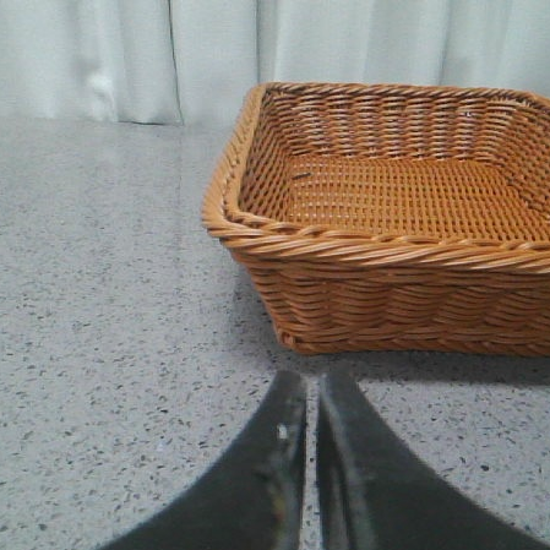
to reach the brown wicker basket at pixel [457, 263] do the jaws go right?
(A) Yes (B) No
(A)
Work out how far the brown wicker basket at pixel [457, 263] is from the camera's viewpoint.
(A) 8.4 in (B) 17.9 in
(A)
